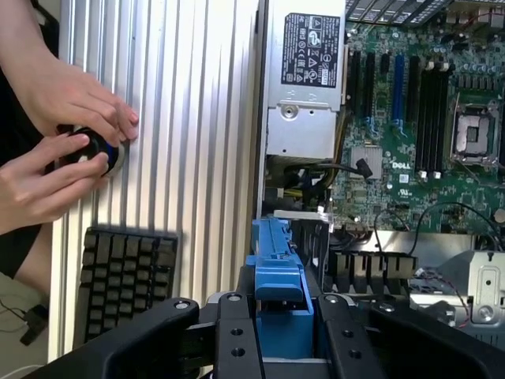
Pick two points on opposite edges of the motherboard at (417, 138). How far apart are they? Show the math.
Physical size ≈ 27.6 cm
Edges: (417, 28), (417, 223)
Size in the image = 223 − 28 = 195 px
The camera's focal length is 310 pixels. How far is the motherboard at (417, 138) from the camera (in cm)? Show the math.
Depth = focal length × physical size / size in the image = 310 × 27.6 / 195 = 43.9 cm
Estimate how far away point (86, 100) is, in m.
0.384
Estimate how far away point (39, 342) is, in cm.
130.0
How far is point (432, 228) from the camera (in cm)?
44.4
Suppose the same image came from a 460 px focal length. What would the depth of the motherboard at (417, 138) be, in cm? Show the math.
Depth = focal length × physical size / size in the image = 460 × 27.6 / 195 = 65.1 cm
